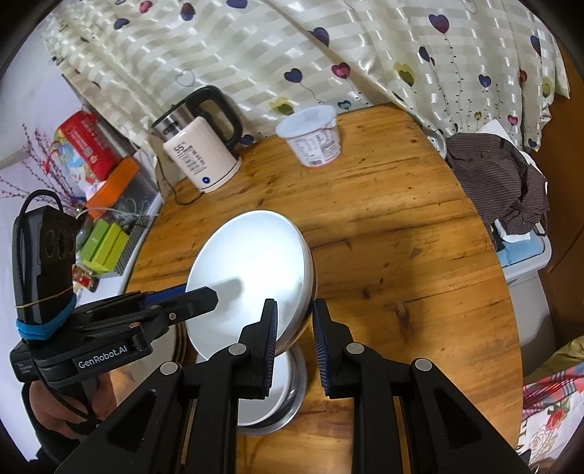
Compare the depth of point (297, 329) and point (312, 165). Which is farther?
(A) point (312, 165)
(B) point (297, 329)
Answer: A
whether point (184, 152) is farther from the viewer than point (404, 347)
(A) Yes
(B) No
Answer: A
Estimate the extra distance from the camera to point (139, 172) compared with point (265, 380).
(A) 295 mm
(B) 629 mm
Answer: B
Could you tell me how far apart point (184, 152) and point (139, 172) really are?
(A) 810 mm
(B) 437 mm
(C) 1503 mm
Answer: B
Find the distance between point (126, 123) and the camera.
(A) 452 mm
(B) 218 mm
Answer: A
